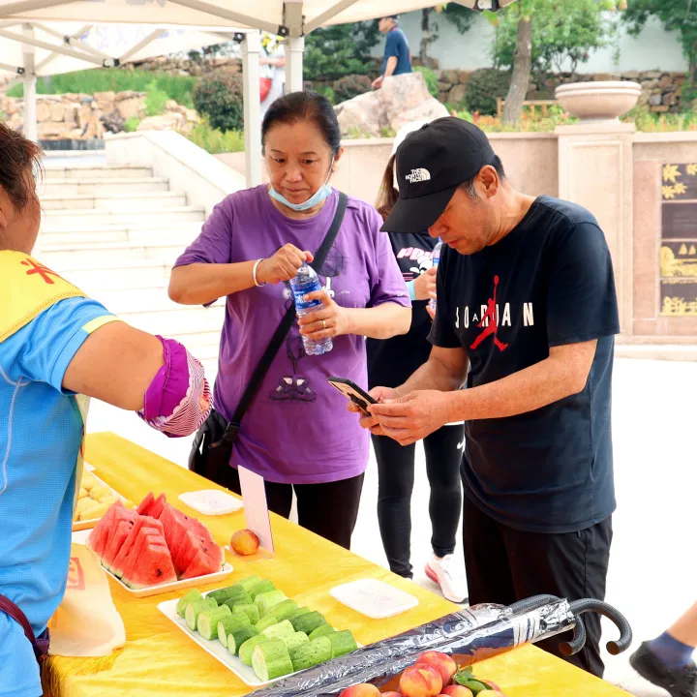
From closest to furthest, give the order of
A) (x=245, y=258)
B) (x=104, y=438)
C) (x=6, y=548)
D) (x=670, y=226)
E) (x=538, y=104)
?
(x=6, y=548) → (x=245, y=258) → (x=104, y=438) → (x=670, y=226) → (x=538, y=104)

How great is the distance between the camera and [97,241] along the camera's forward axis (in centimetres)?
1028

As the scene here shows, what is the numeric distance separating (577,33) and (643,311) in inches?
579

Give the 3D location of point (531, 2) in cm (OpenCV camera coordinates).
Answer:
(397, -749, 1955)

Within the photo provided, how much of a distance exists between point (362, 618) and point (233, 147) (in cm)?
1409

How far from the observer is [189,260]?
2.65 metres

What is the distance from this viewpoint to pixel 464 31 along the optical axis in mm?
24328

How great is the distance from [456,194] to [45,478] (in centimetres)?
111

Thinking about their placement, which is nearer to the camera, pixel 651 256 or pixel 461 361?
pixel 461 361

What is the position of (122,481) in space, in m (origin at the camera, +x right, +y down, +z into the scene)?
(-0.68, 0.40, 2.71)

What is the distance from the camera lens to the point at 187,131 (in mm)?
21062

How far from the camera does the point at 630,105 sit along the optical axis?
393 inches

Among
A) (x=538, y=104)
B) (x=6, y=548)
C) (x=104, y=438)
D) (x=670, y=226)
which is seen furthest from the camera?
(x=538, y=104)

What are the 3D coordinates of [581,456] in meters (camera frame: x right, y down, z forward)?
(0.53, 0.25, 2.07)

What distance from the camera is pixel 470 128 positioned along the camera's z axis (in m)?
2.06

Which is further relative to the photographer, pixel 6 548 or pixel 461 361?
pixel 461 361

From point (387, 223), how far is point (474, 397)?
1.48ft

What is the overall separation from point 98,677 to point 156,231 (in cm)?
947

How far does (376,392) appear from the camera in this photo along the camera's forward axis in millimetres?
2357

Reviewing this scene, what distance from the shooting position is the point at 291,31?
405cm

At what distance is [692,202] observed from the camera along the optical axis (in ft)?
31.7

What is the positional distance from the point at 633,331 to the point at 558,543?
8288mm

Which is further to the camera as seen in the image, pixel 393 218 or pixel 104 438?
pixel 104 438
